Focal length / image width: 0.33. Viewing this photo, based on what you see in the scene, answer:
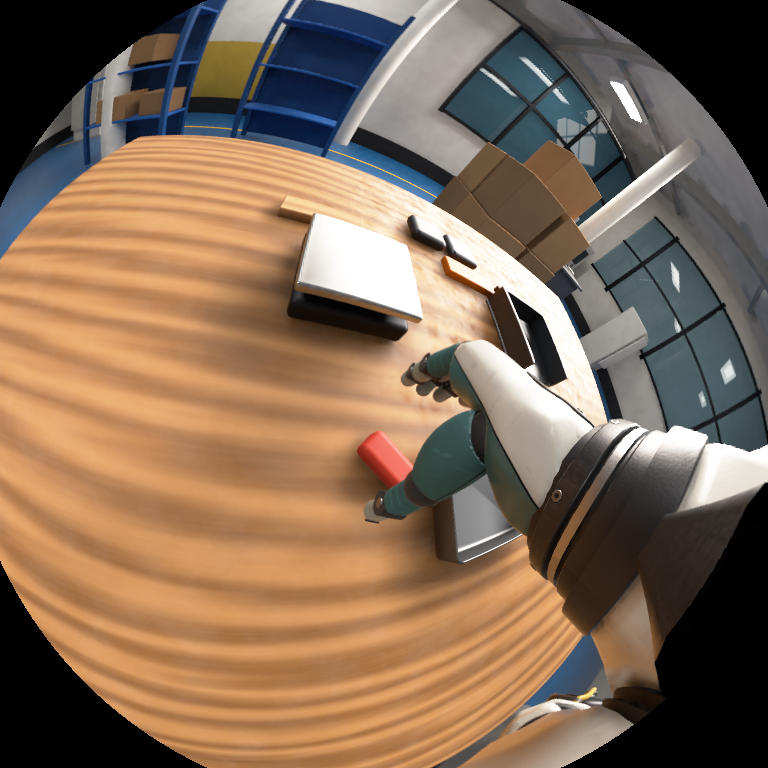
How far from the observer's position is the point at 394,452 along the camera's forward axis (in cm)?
22.6

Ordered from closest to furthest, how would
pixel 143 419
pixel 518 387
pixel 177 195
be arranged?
1. pixel 518 387
2. pixel 143 419
3. pixel 177 195

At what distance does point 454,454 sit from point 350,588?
18.1 centimetres

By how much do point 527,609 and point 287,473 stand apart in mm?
419

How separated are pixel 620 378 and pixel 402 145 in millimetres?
6271

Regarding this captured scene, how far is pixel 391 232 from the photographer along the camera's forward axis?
0.43 metres

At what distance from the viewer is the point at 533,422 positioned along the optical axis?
0.07m

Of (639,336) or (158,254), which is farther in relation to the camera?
(639,336)

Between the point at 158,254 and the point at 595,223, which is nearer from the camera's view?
the point at 158,254

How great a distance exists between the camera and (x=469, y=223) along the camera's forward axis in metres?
2.02

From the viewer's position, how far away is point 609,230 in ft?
12.17

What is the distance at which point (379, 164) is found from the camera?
2.84m

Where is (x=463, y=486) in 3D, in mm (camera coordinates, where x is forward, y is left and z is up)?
(101, -34, -44)

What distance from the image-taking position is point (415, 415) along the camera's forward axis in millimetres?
283

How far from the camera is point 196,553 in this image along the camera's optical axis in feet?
0.42

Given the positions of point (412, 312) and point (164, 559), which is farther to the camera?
point (412, 312)

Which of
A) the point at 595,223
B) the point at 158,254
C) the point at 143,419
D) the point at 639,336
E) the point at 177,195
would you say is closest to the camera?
the point at 143,419

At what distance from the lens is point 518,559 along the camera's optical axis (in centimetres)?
27.3

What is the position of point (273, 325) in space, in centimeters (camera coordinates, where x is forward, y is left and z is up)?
(23.9, 11.3, 6.0)

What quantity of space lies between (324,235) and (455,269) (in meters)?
0.29

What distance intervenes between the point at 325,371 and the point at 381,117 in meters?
5.02

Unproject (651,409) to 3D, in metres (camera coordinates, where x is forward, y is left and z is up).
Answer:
(3.020, -5.295, -0.505)

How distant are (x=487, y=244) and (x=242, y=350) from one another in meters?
0.82
